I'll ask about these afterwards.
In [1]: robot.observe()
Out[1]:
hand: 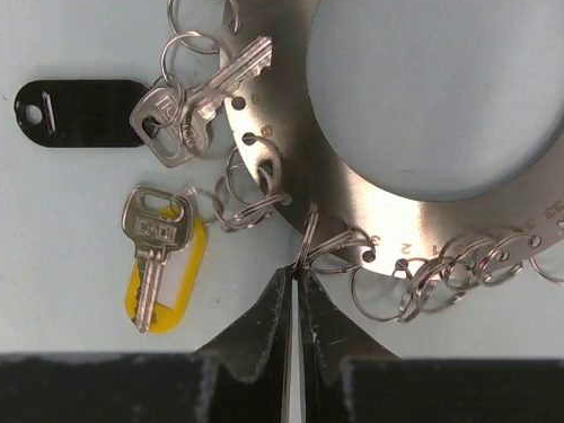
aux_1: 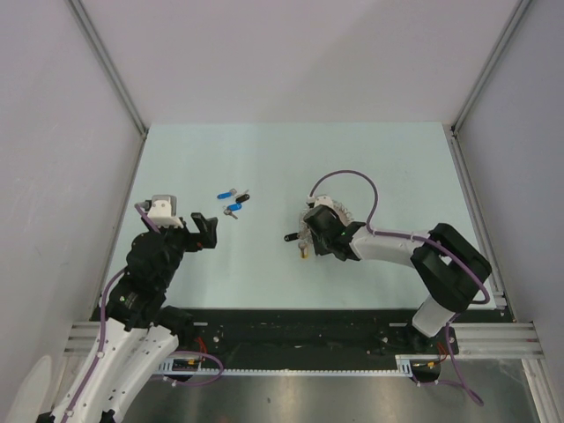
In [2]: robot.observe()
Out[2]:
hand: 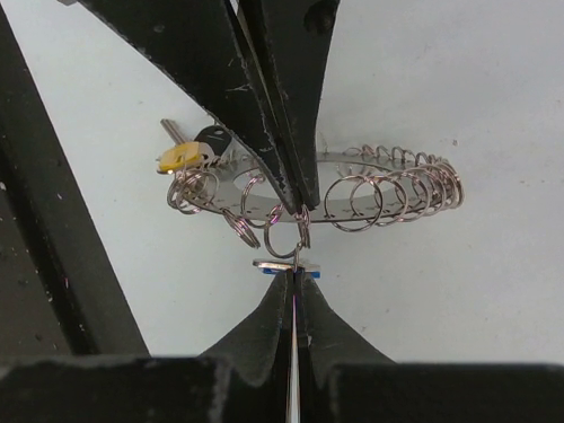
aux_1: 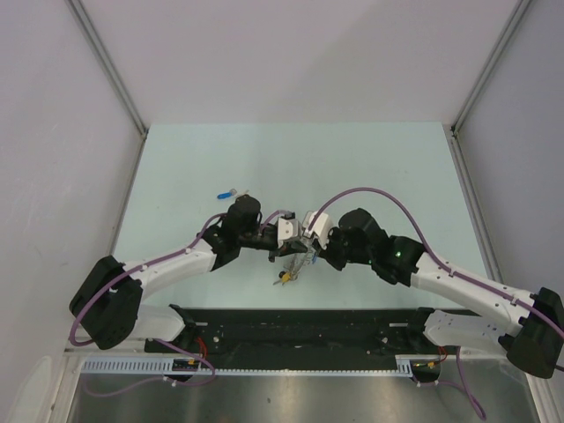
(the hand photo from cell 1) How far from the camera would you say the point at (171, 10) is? 145 millimetres
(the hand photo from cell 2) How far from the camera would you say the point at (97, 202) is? 290 millimetres
